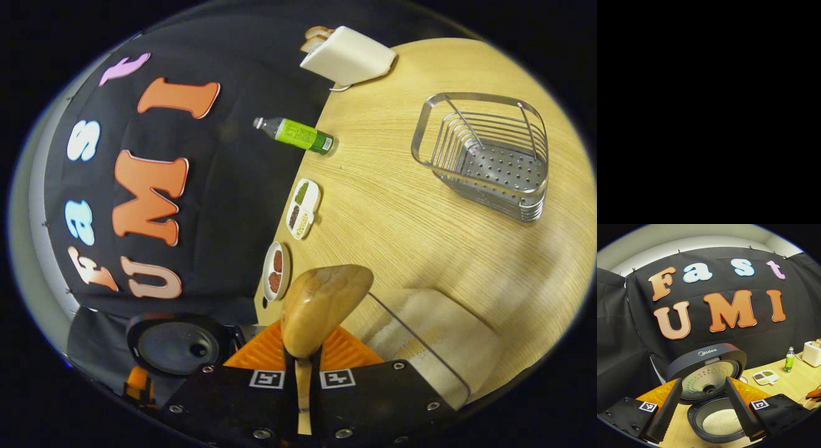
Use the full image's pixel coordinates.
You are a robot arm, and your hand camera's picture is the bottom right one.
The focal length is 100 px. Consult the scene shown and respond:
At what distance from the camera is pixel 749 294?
612mm

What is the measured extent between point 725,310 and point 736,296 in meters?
0.14

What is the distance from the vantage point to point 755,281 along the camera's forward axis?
59.0 centimetres

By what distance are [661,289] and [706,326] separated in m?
0.52

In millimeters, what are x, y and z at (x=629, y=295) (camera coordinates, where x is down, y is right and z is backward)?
(-476, -781, -685)

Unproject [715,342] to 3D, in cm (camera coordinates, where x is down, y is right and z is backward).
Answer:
(5.8, 4.7, -72.0)

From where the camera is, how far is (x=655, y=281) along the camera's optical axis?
0.66 meters

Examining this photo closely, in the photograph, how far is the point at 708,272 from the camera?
1.980 ft

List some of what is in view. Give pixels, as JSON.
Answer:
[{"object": "rice cooker", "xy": [715, 423]}]

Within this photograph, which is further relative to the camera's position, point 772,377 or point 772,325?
point 772,325

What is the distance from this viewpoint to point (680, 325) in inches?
29.21

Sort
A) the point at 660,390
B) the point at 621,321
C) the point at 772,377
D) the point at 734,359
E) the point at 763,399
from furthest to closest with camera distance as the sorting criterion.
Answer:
the point at 621,321 > the point at 772,377 > the point at 734,359 > the point at 660,390 > the point at 763,399

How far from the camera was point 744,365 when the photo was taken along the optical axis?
0.25 m

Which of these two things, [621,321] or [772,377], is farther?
[621,321]

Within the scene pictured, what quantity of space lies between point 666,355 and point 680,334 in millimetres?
337

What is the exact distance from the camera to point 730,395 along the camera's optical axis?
0.11 metres

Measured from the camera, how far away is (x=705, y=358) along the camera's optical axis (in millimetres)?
175

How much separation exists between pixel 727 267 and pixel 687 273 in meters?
0.31
